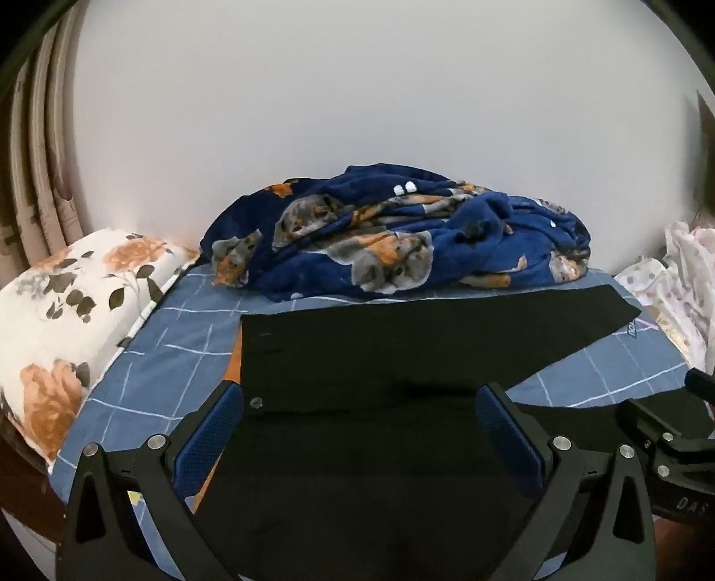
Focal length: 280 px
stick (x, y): Not found.
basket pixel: Can't see any basket.
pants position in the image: (x=402, y=339)
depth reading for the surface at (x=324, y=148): 52.7 cm.
